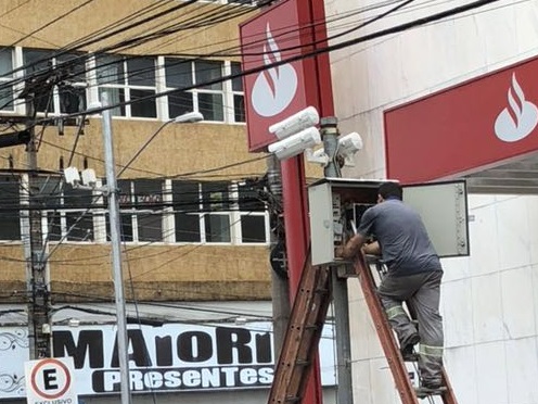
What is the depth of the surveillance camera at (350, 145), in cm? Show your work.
Opposite edges: (337, 143), (363, 143)
Real size ~ 22.5 cm
Apparent size = 363 - 337 = 26 px
Focal length ~ 1340 px
Distance from the camera = focal length * real size / apparent size = 1340 * 22.5 / 26 = 1159.6 cm
